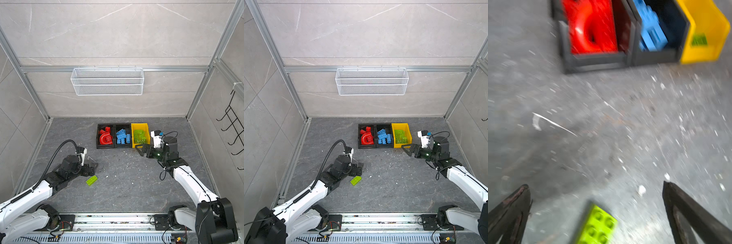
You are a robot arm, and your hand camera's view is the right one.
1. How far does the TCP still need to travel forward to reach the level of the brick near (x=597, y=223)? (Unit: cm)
3.0
